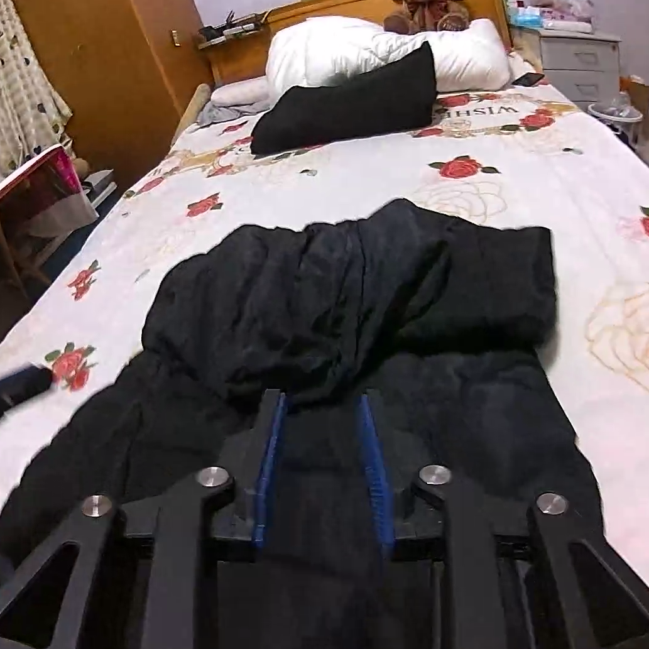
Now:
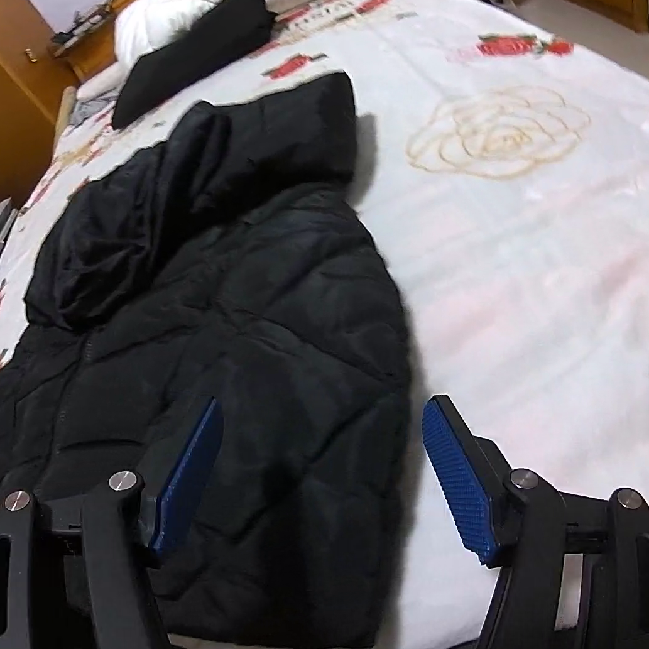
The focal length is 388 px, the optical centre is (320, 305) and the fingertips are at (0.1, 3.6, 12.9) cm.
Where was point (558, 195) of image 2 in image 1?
out of view
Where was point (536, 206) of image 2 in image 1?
out of view
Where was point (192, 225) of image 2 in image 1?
[392, 346]
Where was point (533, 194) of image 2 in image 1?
out of view
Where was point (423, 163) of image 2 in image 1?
[599, 353]
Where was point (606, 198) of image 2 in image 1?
out of view
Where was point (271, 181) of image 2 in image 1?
[489, 339]
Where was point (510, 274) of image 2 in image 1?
out of view
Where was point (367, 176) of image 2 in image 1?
[552, 349]
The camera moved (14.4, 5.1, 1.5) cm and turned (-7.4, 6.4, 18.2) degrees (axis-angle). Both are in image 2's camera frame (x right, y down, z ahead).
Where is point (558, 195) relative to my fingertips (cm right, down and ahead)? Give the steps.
Match in image 1: out of view, so can't triangulate
Depth ~ 22.5 cm
Right of the camera ~ 16.6 cm
Down from the camera ~ -7.7 cm
From the fingertips = (right, down, depth) - fingertips = (16.6, -7.7, 22.5) - (0.1, 3.6, 12.9) = (16.5, -11.3, 9.6) cm
Between the fingers? no
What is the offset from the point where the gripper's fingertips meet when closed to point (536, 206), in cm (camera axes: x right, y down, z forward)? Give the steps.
Match in image 1: out of view, so can't triangulate
Depth ~ 22.8 cm
Right of the camera ~ 14.6 cm
Down from the camera ~ -6.7 cm
From the fingertips = (right, down, depth) - fingertips = (14.6, -6.7, 22.8) - (0.1, 3.6, 12.9) = (14.5, -10.3, 9.9) cm
Between the fingers? no
